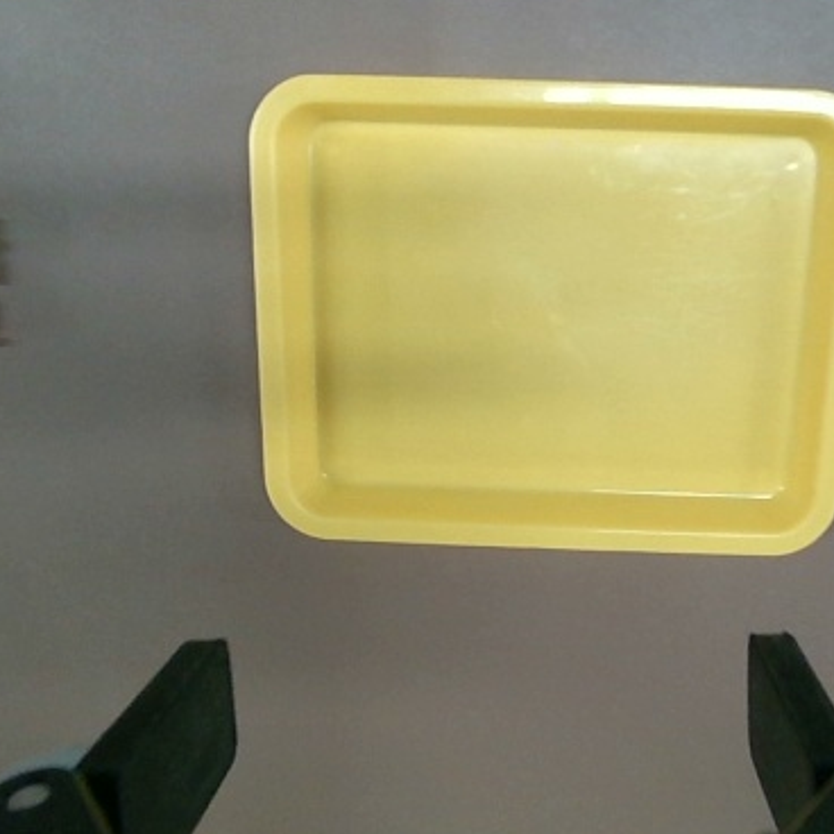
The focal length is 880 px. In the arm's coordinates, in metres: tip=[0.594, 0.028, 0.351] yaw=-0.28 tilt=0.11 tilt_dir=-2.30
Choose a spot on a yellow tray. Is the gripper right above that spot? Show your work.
Yellow tray: at (560, 307)
Spot straight below the gripper: (554, 303)
Error right in the picture ≈ 0.003 m
Error up in the picture ≈ -0.002 m
Picture right, in the arm's axes = (cos(yaw), sin(yaw)) = (cos(-0.28), sin(-0.28)) = (0.961, -0.276)
Picture up, in the arm's axes = (-sin(yaw), cos(yaw)) = (0.276, 0.961)
Move = error right × picture right + error up × picture up = 0.003 × (0.961, -0.276) + (-0.002) × (0.276, 0.961) = (0.002, -0.003) m
Goal = tip + move = (0.594, 0.028) + (0.002, -0.003) = (0.596, 0.025) m
Length of the move = √(0.002² + (-0.003)²) = 0.004 m
Lined up (within 0.02 m)? 0.004 < 0.02, so yes
